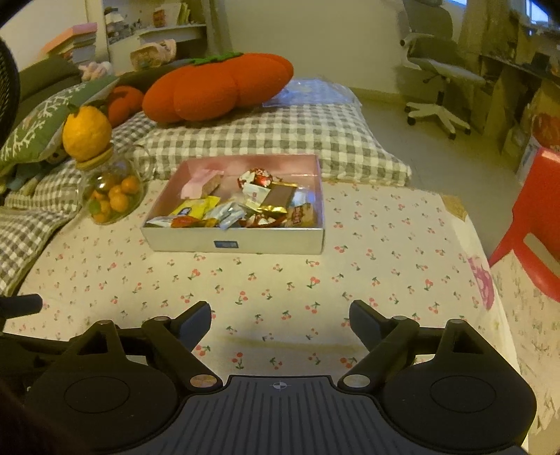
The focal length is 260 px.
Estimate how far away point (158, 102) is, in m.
0.445
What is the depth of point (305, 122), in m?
0.480
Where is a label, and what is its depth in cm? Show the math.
Position in the image: (220, 244)
Endpoints: (214, 244), (238, 244)
Apparent size = 238 - 214 = 24 px
True size ≈ 3.2 cm
Depth = focal length · true size / apparent size = 260 · 3.2 / 24 = 34.7 cm
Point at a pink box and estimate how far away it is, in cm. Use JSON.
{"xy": [302, 169], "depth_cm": 46.0}
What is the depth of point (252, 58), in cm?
46.4
